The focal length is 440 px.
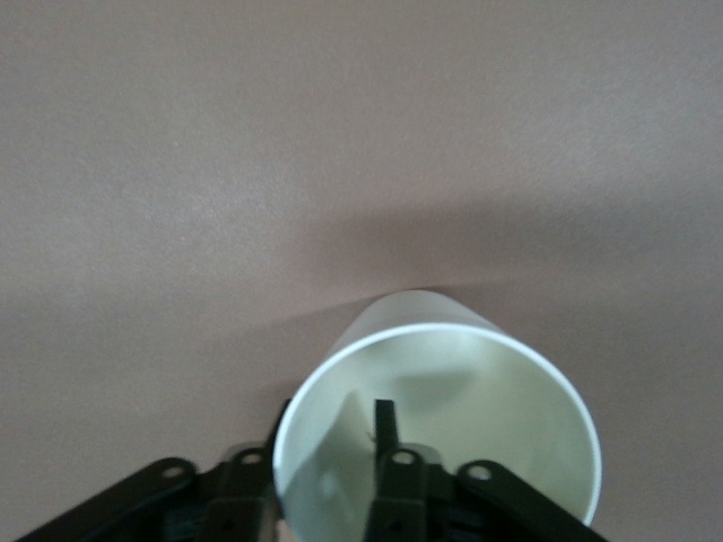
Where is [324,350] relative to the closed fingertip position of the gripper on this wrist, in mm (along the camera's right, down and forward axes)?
(-7, -30, 22)

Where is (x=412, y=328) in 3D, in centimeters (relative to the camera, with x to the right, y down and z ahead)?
(1.1, 1.2, 10.4)

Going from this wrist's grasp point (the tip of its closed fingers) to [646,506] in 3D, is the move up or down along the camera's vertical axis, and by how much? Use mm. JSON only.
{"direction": "down", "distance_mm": 41}

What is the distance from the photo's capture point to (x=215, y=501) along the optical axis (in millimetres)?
93

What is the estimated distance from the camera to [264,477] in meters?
0.110

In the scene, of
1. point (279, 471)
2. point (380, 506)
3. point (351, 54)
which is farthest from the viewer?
point (351, 54)

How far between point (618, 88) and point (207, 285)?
186 millimetres

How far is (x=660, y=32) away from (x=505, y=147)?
2.93 inches

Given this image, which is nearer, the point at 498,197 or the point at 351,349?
the point at 351,349

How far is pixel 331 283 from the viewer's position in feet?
0.601

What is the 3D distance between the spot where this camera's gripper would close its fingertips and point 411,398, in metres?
0.035

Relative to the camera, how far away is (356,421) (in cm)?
16.6

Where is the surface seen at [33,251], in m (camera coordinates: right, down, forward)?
(-0.140, -0.010, 0.182)

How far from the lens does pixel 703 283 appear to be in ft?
0.599

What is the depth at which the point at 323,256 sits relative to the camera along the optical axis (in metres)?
0.182

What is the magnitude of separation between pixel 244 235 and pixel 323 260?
0.112 feet

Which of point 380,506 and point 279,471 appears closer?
point 380,506

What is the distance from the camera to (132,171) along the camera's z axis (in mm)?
178

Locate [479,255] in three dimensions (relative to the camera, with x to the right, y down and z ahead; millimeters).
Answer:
(47, -8, 182)

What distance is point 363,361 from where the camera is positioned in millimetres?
180

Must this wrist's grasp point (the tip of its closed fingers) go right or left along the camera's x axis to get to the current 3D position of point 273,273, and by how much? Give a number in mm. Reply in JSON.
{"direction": "left", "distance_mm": 28}

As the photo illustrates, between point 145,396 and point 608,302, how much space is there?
20.3 centimetres

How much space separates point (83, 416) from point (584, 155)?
24.1 centimetres

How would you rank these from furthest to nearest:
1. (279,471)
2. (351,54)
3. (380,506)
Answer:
1. (351,54)
2. (279,471)
3. (380,506)

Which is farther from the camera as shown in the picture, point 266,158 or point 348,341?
point 266,158

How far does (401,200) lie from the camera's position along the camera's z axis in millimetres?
179
